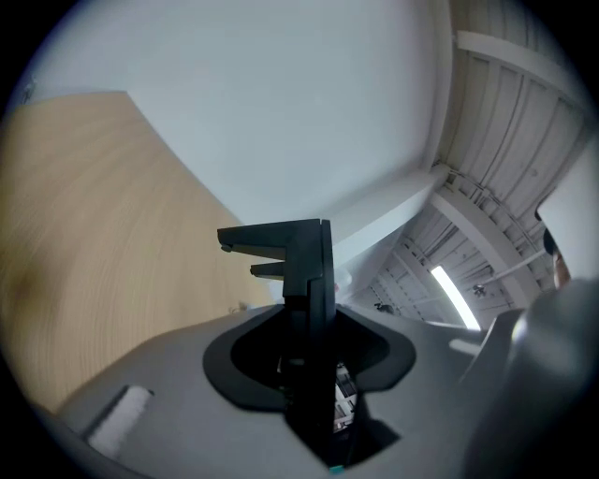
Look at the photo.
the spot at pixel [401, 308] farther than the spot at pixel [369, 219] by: 307.4 cm
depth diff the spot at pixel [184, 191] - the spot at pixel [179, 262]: 14.3 cm
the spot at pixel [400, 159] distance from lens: 97.0 cm
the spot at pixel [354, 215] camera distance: 112.2 cm
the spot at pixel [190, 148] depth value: 44.2 cm
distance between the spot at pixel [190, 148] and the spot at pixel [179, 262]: 49.9 cm
